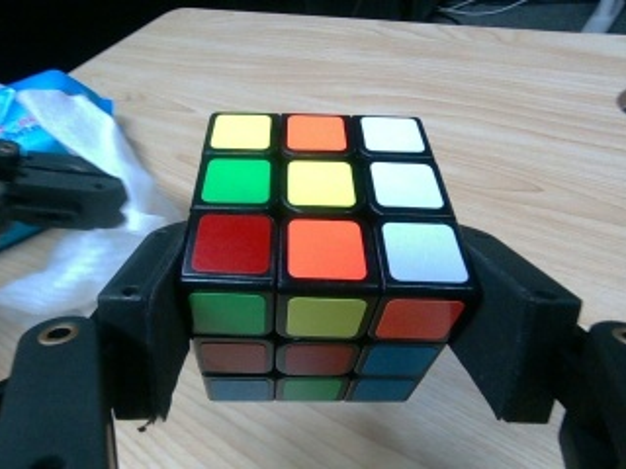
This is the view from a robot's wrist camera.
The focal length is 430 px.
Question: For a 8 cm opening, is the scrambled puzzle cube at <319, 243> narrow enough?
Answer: yes

